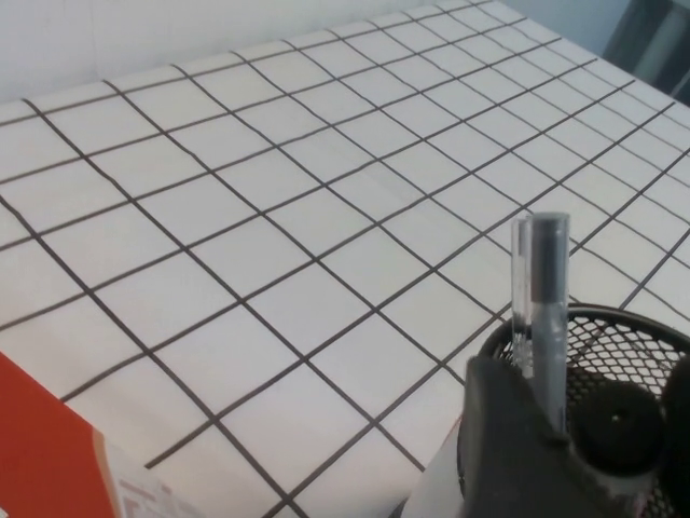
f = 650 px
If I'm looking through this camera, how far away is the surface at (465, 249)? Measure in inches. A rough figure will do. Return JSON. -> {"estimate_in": 16}
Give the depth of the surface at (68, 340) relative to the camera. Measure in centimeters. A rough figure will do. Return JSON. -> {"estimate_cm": 29}
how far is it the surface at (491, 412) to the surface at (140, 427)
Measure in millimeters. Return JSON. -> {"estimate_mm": 208}
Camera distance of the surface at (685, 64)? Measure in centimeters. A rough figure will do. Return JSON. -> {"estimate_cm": 119}
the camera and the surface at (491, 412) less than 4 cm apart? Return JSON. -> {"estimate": false}
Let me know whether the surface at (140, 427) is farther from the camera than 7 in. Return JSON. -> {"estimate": true}
